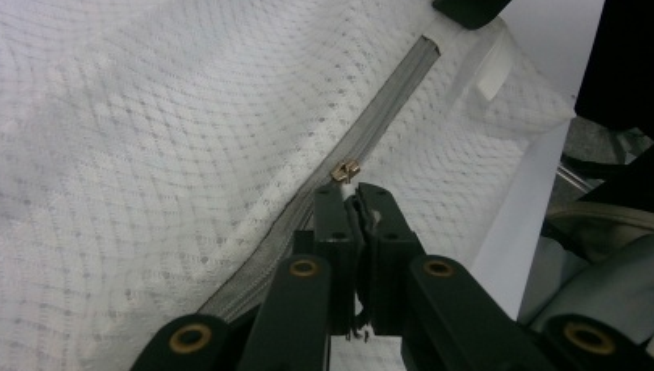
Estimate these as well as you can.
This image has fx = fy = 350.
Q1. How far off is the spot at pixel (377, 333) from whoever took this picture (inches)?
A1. Somewhere near 2.9in.

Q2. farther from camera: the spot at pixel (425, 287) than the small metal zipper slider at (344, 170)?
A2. no

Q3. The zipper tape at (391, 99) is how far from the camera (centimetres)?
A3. Close to 15.6cm.

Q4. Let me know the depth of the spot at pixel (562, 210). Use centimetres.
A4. The camera is 40.0cm from the spot at pixel (562, 210).

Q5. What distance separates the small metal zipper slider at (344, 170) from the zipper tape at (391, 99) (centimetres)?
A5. Looks like 5.5cm.

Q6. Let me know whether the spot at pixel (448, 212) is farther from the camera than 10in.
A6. no

